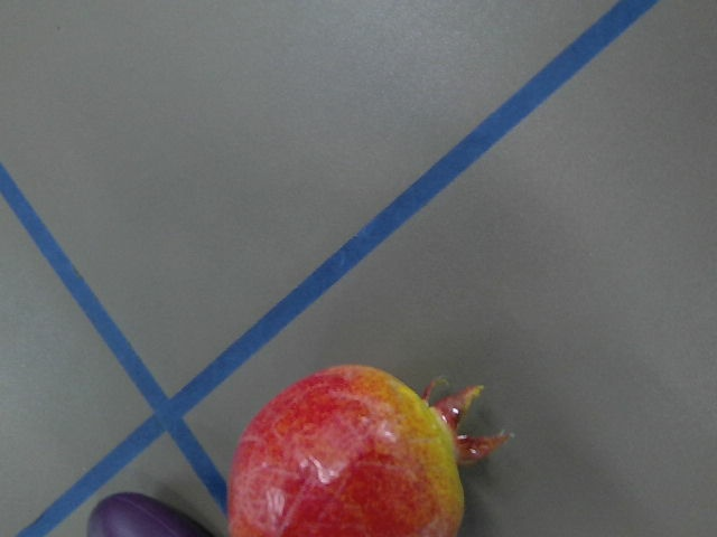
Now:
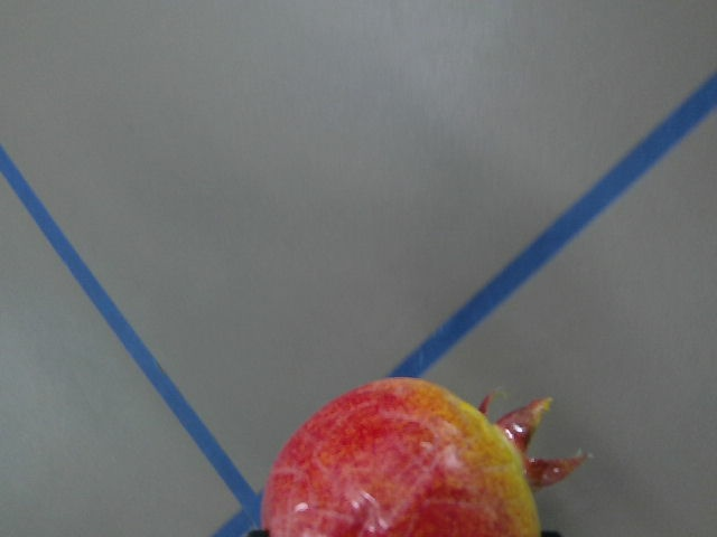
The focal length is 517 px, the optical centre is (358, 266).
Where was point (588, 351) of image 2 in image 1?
[509, 251]
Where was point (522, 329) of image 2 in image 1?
[445, 229]
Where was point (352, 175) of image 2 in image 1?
[281, 70]
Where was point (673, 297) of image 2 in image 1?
[595, 195]
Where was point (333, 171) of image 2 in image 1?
[262, 66]
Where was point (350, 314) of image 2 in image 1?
[273, 215]
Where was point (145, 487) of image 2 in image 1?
[57, 397]
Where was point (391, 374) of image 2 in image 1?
[313, 276]
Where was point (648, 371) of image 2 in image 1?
[566, 271]
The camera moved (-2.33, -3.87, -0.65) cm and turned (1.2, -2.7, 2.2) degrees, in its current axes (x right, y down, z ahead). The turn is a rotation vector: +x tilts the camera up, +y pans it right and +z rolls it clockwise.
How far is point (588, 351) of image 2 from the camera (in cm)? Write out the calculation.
Match in image 1: (509, 251)
Lens distortion: small
With the camera's turn undone = (509, 251) rotated by (-1.2, 2.7, -2.2) degrees = (535, 255)
Shift in y = 255 - 351 = -96 px
Pixels from centre = 255 - 266 = -11 px
Depth = (focal length * move down - pixels from centre * move ahead) / shift = (517 * (-3.87) - (-11) * (-0.65)) / (-96) = (-2000.79 - 7.15) / (-96) = -2007.94 / (-96) = 20.9 cm
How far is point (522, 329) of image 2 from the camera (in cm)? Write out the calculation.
Match in image 1: (445, 229)
Lens distortion: small
With the camera's turn undone = (445, 229) rotated by (-1.2, 2.7, -2.2) degrees = (469, 236)
Shift in y = 236 - 329 = -93 px
Pixels from centre = 236 - 266 = -30 px
Depth = (focal length * move down - pixels from centre * move ahead) / shift = (517 * (-3.87) - (-30) * (-0.65)) / (-93) = (-2000.79 - 19.5) / (-93) = -2020.29 / (-93) = 21.7 cm
